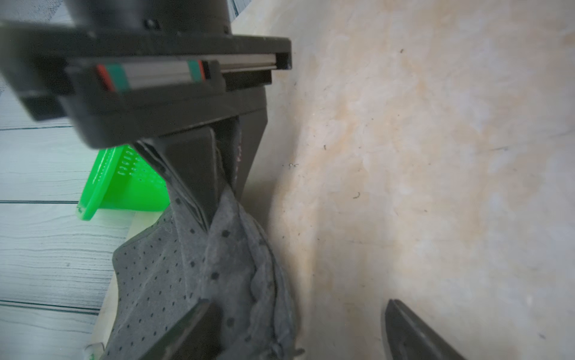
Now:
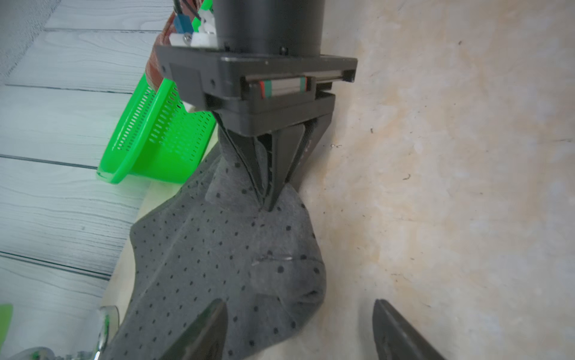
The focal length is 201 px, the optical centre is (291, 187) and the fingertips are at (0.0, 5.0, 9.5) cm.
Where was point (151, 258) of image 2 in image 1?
[132, 286]
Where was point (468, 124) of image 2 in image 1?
[411, 136]
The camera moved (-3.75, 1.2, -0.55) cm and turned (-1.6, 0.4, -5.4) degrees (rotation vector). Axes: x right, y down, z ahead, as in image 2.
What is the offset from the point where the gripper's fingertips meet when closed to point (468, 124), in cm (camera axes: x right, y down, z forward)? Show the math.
Same point in image 1: (411, 136)
Lens distortion: small
Corrected for the turn = (411, 136) rotated by (1.6, -0.4, 5.4) degrees = (414, 142)
Disparity in x = 414 - 468 = -54 px
Pixels from centre = 414 - 291 = 123 px
Depth = (focal length * move right - pixels from centre * move ahead) / disparity = (201 * (-3.75) - 123 * (-0.55)) / (-54) = (-753.75 - (-67.65)) / (-54) = -686.1 / (-54) = 12.7 cm
Right of the camera: about 11.2 cm
Down from the camera: about -3.7 cm
Offset = (right, down, depth) - fingertips = (11.2, -3.7, 12.7) - (0.0, 5.0, 9.5) = (11.2, -8.7, 3.2) cm
Is that point where the fingertips would close? no
